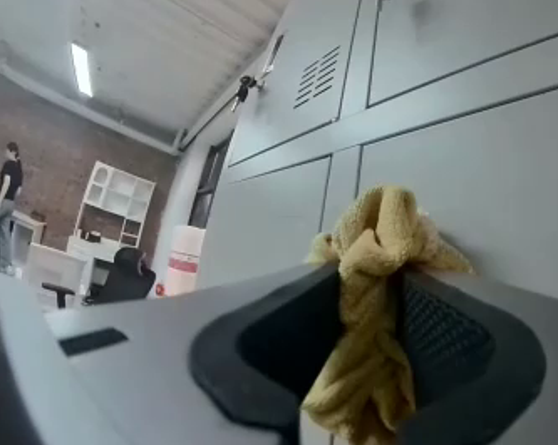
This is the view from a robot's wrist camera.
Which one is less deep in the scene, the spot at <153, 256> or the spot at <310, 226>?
the spot at <310, 226>
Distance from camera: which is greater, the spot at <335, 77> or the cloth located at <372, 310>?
the spot at <335, 77>
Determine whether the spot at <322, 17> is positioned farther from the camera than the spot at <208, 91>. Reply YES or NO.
NO
